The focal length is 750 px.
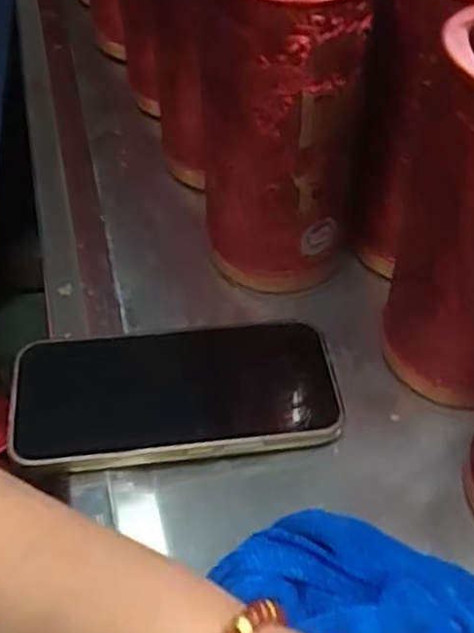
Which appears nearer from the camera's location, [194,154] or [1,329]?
[194,154]

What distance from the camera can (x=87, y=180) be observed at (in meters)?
0.481

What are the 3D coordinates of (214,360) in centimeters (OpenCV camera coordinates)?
(-1.2, 2.4, 41.2)

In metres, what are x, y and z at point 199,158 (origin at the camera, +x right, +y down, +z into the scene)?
(-0.023, -0.098, 0.467)

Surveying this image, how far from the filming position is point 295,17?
324mm

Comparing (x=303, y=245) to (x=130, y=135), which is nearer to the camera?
(x=303, y=245)

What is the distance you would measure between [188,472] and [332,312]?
13.3cm

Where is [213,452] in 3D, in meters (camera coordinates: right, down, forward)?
(-0.011, 0.065, 0.354)

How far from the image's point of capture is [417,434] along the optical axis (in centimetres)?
37.2

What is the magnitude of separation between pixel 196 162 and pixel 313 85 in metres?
0.147

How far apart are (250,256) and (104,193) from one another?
0.137m

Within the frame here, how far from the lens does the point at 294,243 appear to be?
41.5cm

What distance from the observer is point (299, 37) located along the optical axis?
1.073 feet

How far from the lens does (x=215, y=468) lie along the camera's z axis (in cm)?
36.1

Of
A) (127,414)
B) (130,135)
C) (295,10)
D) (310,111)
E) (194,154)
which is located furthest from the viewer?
(130,135)

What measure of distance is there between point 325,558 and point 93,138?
0.370 m

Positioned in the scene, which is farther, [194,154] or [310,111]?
[194,154]

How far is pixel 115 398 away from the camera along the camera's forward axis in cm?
41.1

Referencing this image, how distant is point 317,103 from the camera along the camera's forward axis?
0.354 metres

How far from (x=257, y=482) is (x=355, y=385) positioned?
73mm

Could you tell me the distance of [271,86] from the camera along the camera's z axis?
0.344m

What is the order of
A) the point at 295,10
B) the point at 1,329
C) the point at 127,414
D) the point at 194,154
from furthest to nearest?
1. the point at 1,329
2. the point at 194,154
3. the point at 127,414
4. the point at 295,10
